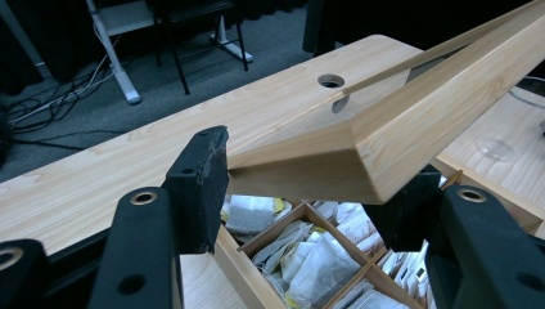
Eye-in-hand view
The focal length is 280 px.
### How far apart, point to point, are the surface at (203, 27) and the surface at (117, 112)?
about 1.10 metres

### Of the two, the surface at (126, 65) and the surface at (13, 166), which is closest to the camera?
the surface at (13, 166)

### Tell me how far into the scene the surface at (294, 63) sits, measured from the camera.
about 1.93 metres

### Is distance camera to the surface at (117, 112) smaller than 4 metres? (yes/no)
yes

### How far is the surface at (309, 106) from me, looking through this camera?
about 0.46 metres

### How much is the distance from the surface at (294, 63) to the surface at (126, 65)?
about 1.16 metres

